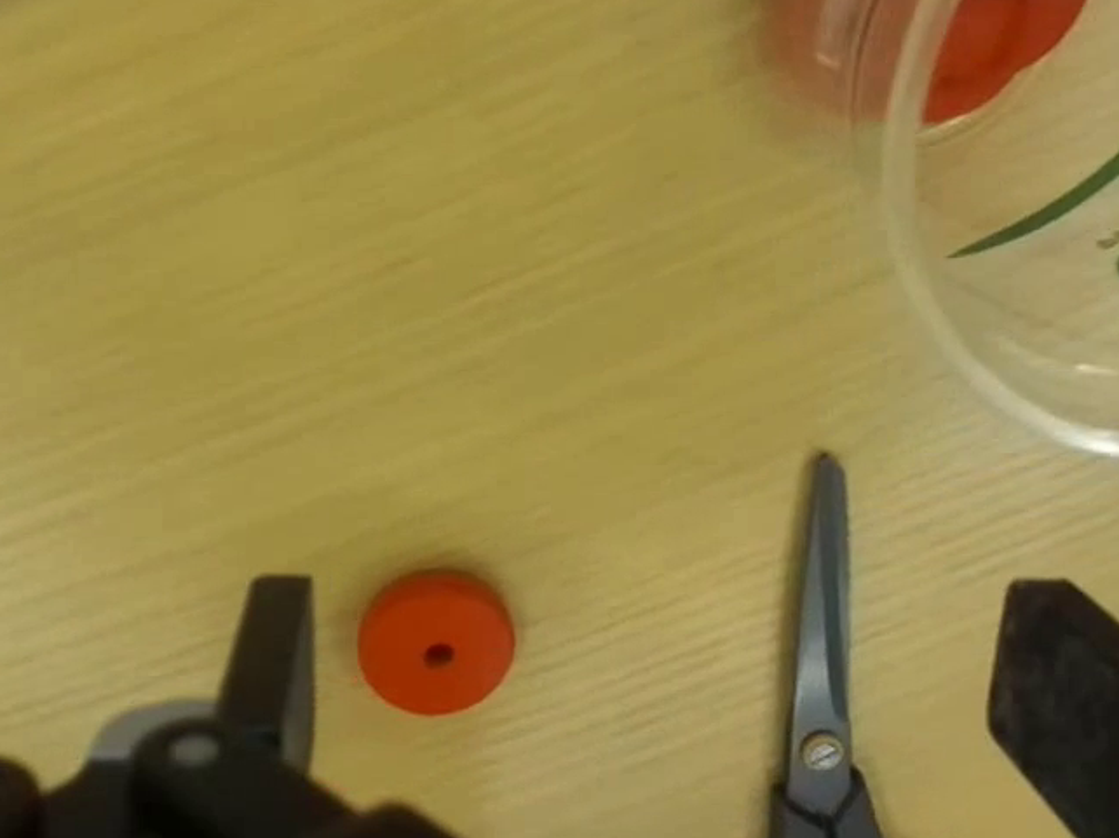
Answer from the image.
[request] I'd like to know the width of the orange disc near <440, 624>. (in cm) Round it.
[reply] I'd say 4 cm.
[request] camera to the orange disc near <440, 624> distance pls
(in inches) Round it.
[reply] Looks like 12 in.
